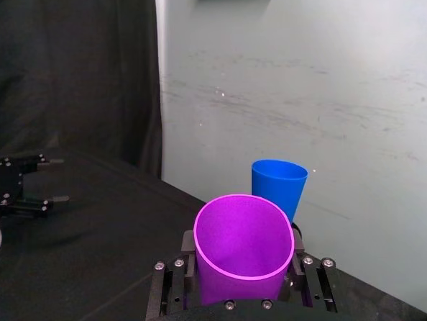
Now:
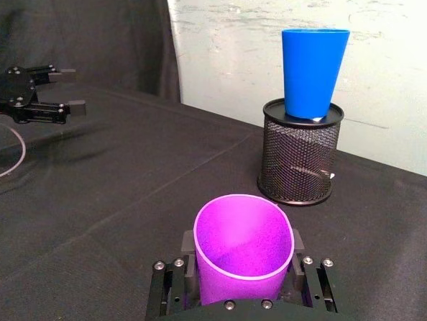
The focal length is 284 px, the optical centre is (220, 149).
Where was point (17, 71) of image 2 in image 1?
[8, 163]
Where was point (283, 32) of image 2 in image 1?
[253, 167]
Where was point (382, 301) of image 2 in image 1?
out of view
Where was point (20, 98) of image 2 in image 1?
[7, 194]
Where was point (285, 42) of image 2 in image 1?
[253, 178]
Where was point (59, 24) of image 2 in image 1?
[53, 90]
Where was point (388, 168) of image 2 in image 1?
[344, 276]
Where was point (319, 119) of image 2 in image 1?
hidden
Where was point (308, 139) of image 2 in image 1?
hidden
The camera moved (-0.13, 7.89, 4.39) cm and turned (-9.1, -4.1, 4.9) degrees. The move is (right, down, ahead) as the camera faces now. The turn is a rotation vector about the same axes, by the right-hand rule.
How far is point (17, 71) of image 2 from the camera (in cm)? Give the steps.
Same point in image 1: (8, 163)
Lens distortion: small
Without the rotation = (8, 163) rotated by (9.1, 4.1, -4.9) degrees = (38, 135)
Parallax in y = 135 - 71 = 64 px
Pixels from centre = 135 - 149 = -14 px
Depth = (focal length · move down - pixels from centre · move ahead) / parallax = (284 · 7.89 - (-14) · 4.39) / 64 = (2240.76 - (-61.46)) / 64 = 2302.22 / 64 = 36.0 cm
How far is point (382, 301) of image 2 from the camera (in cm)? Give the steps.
Same point in image 1: out of view, so can't triangulate
Depth ≈ 21.1 cm
